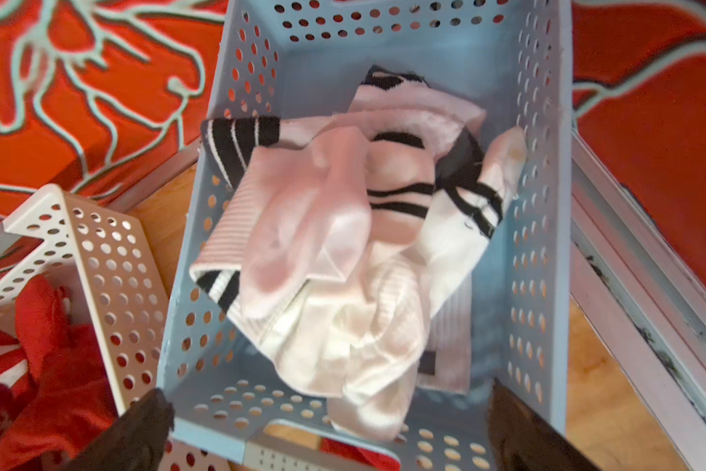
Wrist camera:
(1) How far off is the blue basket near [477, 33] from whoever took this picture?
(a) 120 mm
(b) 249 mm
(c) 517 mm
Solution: (b)
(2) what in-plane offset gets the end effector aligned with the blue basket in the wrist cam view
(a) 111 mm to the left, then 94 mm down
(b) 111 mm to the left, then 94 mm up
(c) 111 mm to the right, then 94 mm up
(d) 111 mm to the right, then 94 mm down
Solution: (c)
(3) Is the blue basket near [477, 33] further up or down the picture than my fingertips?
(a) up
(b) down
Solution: (a)
